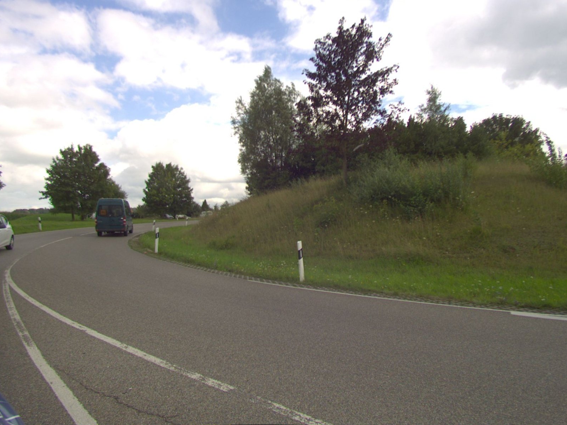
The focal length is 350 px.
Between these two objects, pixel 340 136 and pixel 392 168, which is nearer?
pixel 340 136

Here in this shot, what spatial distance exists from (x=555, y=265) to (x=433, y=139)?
17.5m

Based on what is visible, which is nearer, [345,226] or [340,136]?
[345,226]

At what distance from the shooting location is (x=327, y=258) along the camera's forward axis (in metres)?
12.9

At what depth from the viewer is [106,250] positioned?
1575 centimetres

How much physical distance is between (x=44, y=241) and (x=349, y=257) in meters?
17.4

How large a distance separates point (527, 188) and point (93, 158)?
167ft

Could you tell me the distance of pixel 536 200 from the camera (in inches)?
538

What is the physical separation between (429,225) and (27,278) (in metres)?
12.4

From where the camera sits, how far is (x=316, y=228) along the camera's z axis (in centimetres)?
1513

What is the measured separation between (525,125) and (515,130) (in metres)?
1.07

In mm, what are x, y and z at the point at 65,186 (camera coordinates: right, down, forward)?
(-29371, -3351, 46053)

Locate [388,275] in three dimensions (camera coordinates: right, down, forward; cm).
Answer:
(305, 178, 1052)

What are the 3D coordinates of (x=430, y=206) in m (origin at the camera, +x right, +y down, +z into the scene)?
(5.50, -0.23, 13.59)

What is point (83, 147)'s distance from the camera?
51119mm

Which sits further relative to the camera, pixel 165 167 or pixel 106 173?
pixel 165 167

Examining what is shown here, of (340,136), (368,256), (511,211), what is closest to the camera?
(368,256)

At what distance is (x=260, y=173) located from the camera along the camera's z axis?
27.6 m

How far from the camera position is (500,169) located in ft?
56.9

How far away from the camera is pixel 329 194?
18.1 meters

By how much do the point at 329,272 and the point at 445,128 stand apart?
59.5 feet

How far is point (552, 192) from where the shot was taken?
14.3 meters

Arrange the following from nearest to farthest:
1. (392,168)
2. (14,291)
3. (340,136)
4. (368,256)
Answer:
(14,291), (368,256), (340,136), (392,168)
